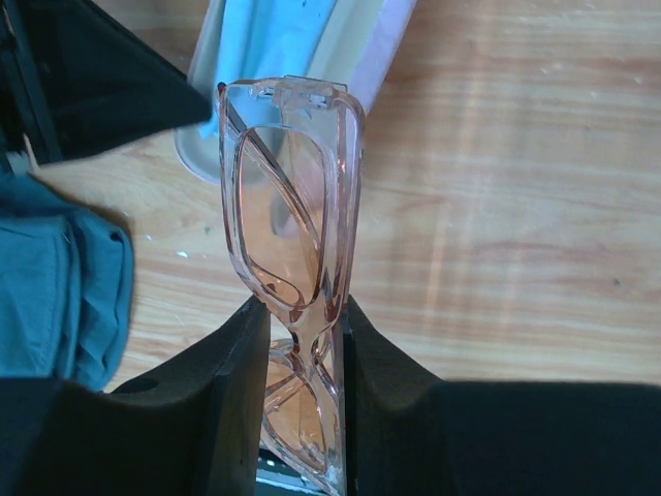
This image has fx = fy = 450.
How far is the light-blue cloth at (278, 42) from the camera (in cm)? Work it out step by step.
True size ≈ 4.9 cm
Edges: (220, 42), (318, 42)
Size in the image = 318 − 220 = 98 px
Distance from the camera = focal length × true size ÷ size in the image = 450 × 4.9 ÷ 98 = 22.5 cm
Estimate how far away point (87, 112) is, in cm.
19.1
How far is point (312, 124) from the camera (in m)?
0.130
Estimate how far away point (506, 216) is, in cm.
23.6
